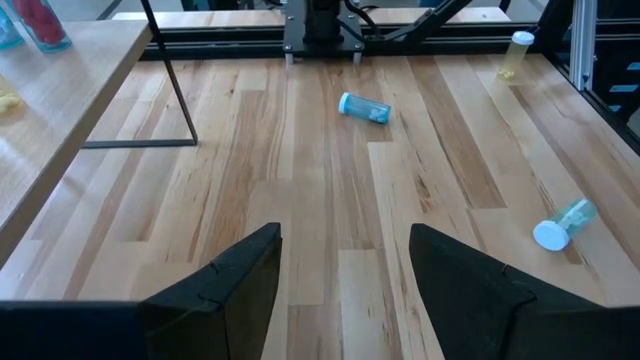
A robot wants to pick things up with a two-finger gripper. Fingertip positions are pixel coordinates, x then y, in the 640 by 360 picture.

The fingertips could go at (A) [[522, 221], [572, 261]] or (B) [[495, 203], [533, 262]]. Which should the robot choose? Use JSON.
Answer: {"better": "A", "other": "misses"}

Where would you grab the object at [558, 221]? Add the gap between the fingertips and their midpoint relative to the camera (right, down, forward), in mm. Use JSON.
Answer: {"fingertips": [[543, 209], [587, 242]], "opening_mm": 45, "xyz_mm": [232, 41, 307]}

